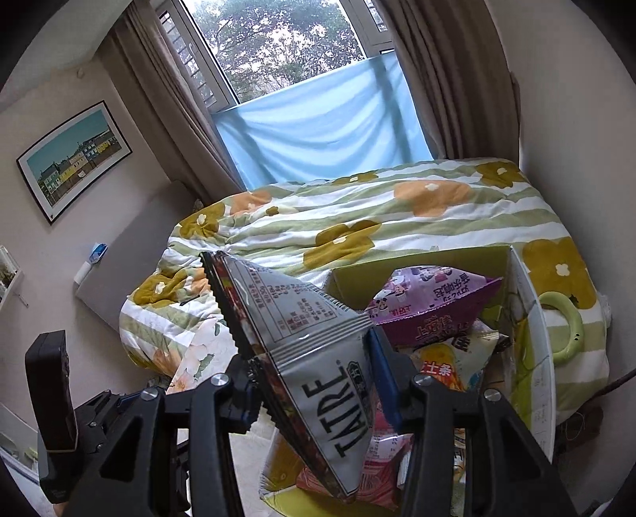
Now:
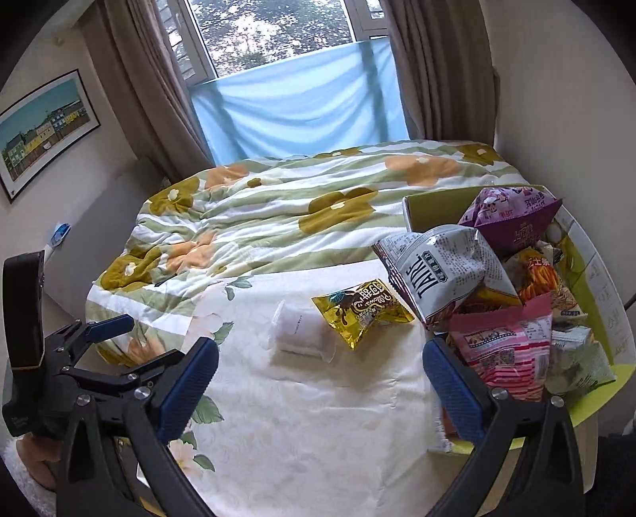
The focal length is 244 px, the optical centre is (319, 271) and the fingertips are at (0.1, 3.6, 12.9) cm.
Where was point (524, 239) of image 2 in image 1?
[435, 332]
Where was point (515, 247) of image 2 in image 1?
[421, 342]
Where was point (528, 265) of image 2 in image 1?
[420, 369]
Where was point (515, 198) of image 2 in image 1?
[419, 288]
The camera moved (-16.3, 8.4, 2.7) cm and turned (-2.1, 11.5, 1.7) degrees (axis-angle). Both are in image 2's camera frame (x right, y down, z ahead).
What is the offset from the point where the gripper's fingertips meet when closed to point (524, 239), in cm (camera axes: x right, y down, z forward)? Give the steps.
Same point in image 1: (435, 332)
Lens distortion: too large to triangulate
Depth by eye ≈ 19.6 cm
Right of the camera ≈ 22.6 cm
Down from the camera ≈ -3.6 cm
Offset = (right, down, depth) - fingertips = (22.6, -3.6, 19.6) - (0.1, 3.6, 12.9) = (22.5, -7.2, 6.7) cm
Between the fingers? no
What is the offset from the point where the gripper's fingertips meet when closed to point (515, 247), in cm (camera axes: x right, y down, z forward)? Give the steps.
Same point in image 1: (421, 342)
Lens distortion: too large to triangulate
Depth by eye ≈ 20.2 cm
Right of the camera ≈ 21.6 cm
Down from the camera ≈ -2.6 cm
Offset = (right, down, depth) - fingertips = (21.6, -2.6, 20.2) - (0.1, 3.6, 12.9) = (21.5, -6.2, 7.3) cm
Between the fingers? no
